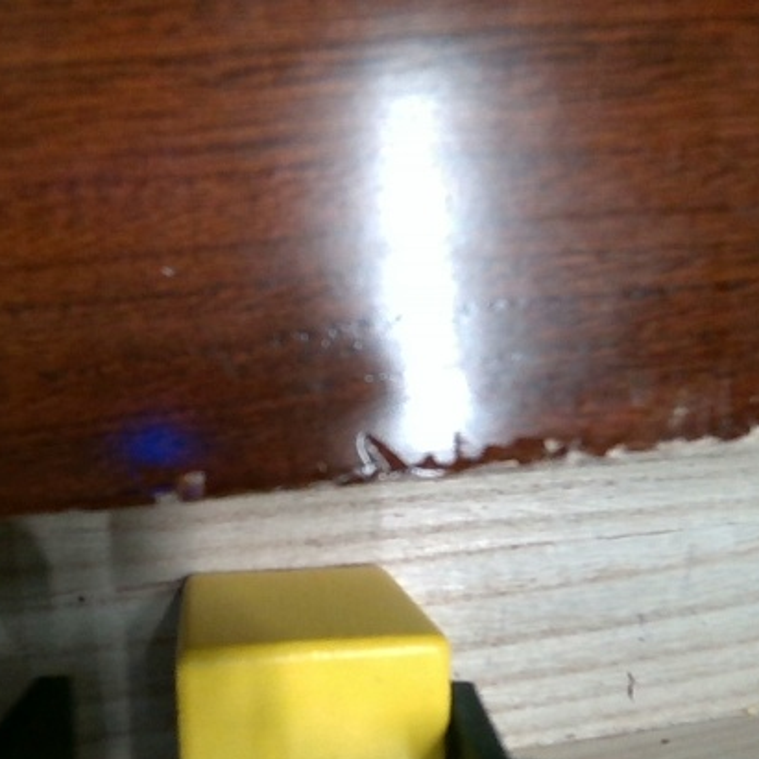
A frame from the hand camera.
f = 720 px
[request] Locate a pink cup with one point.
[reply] Not found
